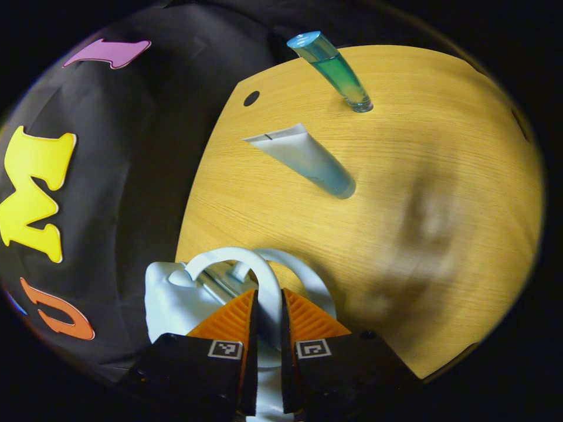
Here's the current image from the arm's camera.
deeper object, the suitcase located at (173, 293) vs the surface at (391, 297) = The surface at (391, 297)
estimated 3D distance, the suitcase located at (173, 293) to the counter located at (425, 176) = 11.0in
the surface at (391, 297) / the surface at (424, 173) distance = 6.1in
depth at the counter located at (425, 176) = 6.1in
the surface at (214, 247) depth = 13.4in
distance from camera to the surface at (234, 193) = 13.3in
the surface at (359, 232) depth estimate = 7.6in
